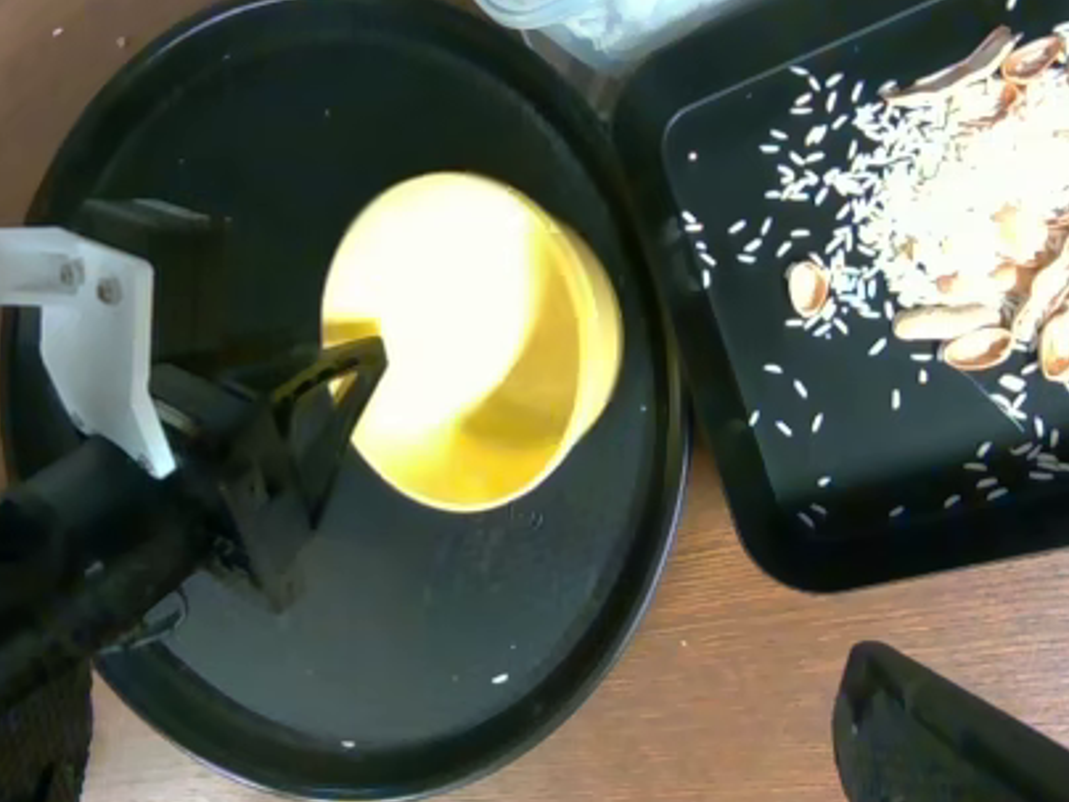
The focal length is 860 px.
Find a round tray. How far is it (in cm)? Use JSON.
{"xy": [493, 663], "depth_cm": 36.2}
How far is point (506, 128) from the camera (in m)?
0.35
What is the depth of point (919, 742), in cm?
7.8
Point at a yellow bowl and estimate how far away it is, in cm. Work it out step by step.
Pixel: (480, 329)
Opposite edges: (355, 443), (570, 228)
Apparent span = √((570 - 355)² + (443 - 228)²) = 304 px
Actual span ≈ 11.6 cm
Depth = focal length · actual span / apparent span = 860 · 11.6 / 304 = 32.8 cm
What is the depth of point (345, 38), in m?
0.38
